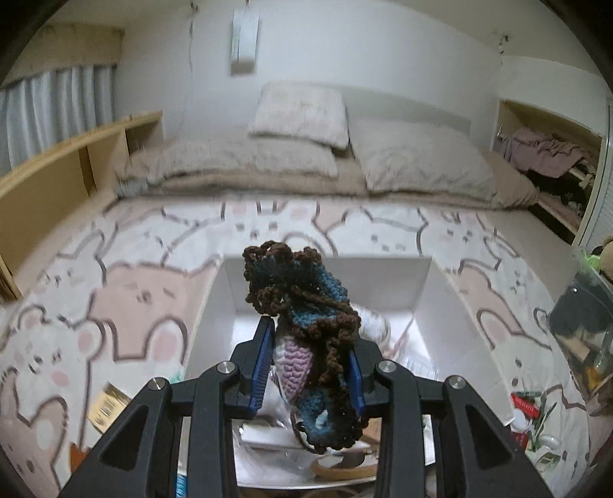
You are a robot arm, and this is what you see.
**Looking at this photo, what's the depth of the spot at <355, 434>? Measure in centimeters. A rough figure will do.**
9 centimeters

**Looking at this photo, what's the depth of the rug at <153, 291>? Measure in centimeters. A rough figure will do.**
39 centimeters

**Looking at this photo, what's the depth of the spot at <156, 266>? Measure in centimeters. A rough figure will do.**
45 centimeters

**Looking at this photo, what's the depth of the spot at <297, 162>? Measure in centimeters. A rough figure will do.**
75 centimeters

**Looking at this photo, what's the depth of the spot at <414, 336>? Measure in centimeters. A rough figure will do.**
34 centimeters

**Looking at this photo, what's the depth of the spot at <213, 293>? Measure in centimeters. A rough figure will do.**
26 centimeters

